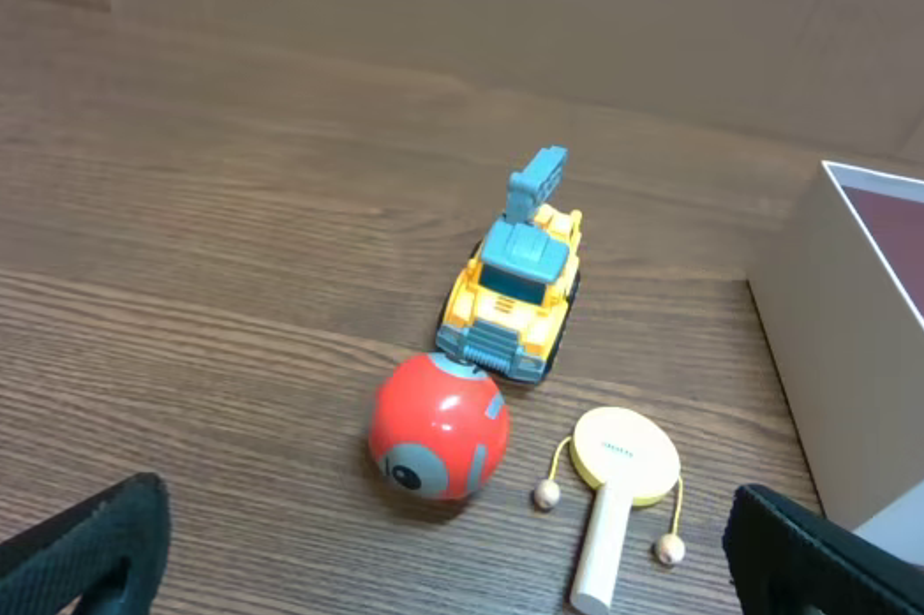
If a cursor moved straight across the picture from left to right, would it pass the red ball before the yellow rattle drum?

yes

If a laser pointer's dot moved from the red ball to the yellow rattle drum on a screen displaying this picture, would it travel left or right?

right

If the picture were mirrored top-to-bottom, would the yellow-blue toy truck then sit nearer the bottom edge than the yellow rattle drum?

yes

